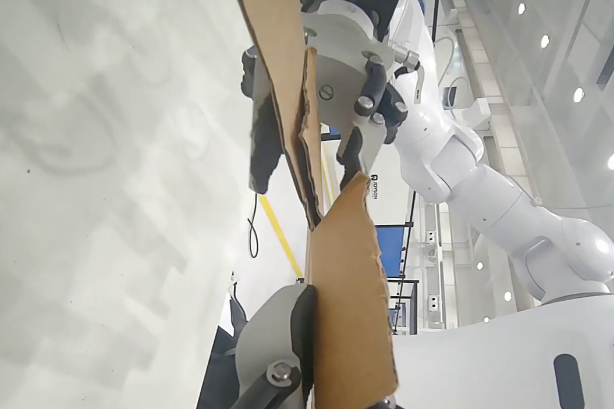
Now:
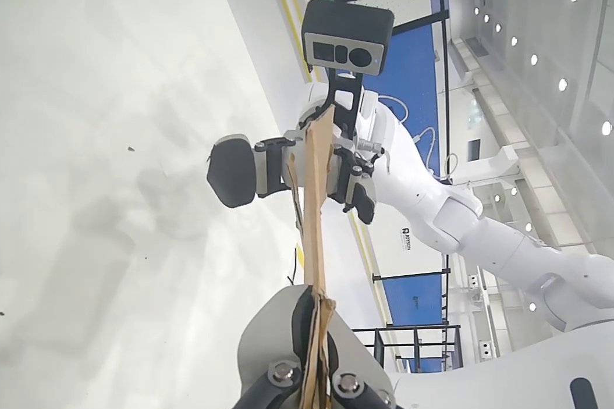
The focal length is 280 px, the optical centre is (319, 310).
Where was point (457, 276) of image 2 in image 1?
[417, 231]
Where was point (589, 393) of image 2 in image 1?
[574, 371]
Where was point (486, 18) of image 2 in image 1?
out of view
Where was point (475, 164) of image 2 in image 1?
[448, 114]
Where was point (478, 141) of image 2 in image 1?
[454, 89]
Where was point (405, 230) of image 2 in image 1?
[374, 176]
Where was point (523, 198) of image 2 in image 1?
[489, 157]
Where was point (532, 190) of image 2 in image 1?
[499, 149]
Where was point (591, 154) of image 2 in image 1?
[559, 119]
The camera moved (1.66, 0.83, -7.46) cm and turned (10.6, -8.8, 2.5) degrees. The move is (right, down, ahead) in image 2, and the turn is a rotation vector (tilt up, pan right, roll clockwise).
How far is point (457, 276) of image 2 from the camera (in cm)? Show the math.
In image 1: (417, 231)
Lens distortion: small
Without the rotation = (417, 231) rotated by (-10.6, 8.8, -2.5) degrees = (461, 276)
Shift in x = 461 - 457 = 4 px, too small to triangulate
Depth ~ 506.9 cm
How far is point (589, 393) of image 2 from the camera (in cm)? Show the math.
In image 1: (574, 371)
Lens distortion: too large to triangulate
Depth ~ 31.8 cm
